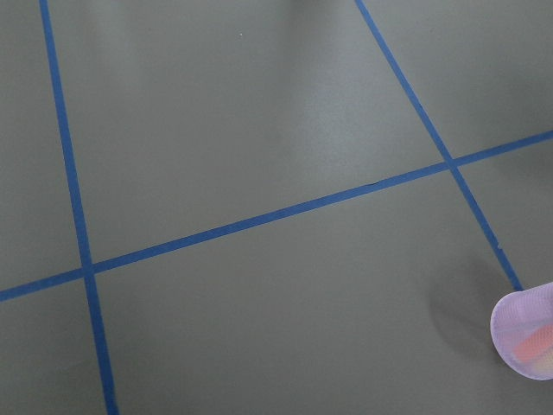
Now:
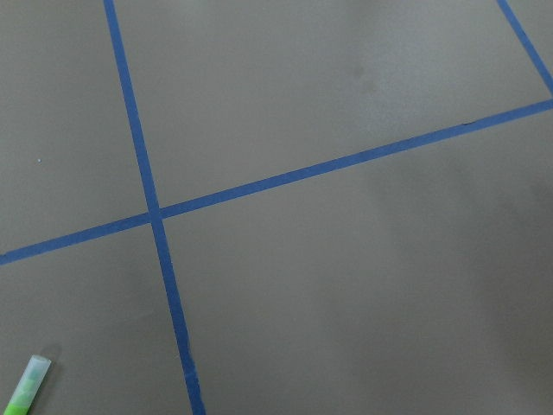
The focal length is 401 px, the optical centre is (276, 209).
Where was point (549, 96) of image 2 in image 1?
[441, 160]
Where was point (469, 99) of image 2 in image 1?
[373, 163]
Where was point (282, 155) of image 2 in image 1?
[208, 213]
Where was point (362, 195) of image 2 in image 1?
[278, 249]
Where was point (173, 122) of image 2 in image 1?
[109, 184]
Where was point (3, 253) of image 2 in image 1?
out of view
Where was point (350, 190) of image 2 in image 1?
[267, 244]
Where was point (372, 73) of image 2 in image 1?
[290, 140]
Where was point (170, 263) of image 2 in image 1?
[100, 315]
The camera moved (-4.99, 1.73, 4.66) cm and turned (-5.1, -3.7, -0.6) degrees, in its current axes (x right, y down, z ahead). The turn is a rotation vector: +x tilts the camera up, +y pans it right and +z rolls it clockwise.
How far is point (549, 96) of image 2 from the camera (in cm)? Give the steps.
Same point in image 1: (441, 160)
Lens distortion: small
With the camera's turn undone = (441, 160) rotated by (5.1, 3.7, 0.6) degrees = (476, 123)
Shift in x = 476 − 549 = -73 px
Pixels from centre = 476 − 276 = 200 px
Depth = (focal length × move right − pixels from centre × move ahead) ÷ shift = (401 × (-4.99) − 200 × 4.66) ÷ (-73) = (-2000.99 − 932) ÷ (-73) = -2932.99 ÷ (-73) = 40.2 cm
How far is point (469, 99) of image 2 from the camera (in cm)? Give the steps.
Same point in image 1: (373, 163)
Lens distortion: small
With the camera's turn undone = (373, 163) rotated by (5.1, 3.7, 0.6) degrees = (403, 126)
Shift in x = 403 − 469 = -66 px
Pixels from centre = 403 − 276 = 127 px
Depth = (focal length × move right − pixels from centre × move ahead) ÷ shift = (401 × (-4.99) − 127 × 4.66) ÷ (-66) = (-2000.99 − 591.82) ÷ (-66) = -2592.81 ÷ (-66) = 39.3 cm
